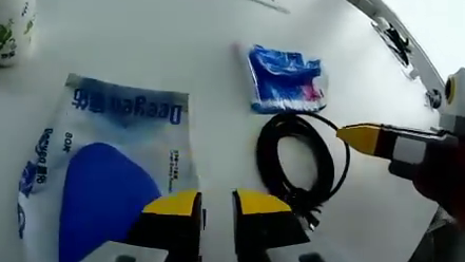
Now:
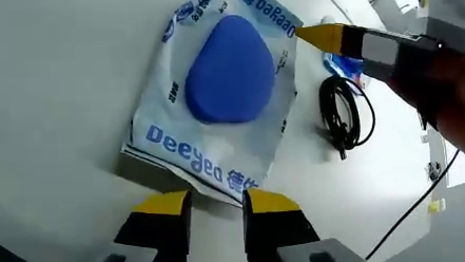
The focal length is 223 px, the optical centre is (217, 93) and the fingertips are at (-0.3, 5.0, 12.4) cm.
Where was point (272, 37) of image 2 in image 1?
[151, 138]
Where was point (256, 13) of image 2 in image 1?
[116, 118]
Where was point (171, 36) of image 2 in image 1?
[25, 225]
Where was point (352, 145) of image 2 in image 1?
[325, 198]
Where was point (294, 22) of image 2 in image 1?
[174, 101]
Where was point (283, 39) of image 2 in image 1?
[167, 132]
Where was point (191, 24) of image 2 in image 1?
[41, 189]
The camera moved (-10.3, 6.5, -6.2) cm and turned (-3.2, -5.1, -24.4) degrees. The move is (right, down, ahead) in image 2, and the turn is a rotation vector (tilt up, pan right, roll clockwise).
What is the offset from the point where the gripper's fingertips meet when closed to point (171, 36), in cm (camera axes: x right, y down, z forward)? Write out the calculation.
Same point in image 1: (25, 225)
Lens distortion: too large to triangulate
Depth ≈ 16.3 cm
Right of the camera ≈ -3.5 cm
Down from the camera ≈ -4.3 cm
From the fingertips = (right, down, depth) - fingertips = (-3.5, -4.3, 16.3) - (-0.3, 5.0, 12.4) = (-3.2, -9.3, 3.9) cm
Between the fingers? no
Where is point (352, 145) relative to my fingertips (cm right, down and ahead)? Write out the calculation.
Same point in image 1: (325, 198)
Lens distortion: too large to triangulate
Depth ≈ 24.9 cm
Right of the camera ≈ 17.7 cm
Down from the camera ≈ 6.8 cm
From the fingertips = (right, down, depth) - fingertips = (17.7, 6.8, 24.9) - (-0.3, 5.0, 12.4) = (18.0, 1.8, 12.5) cm
Between the fingers? no
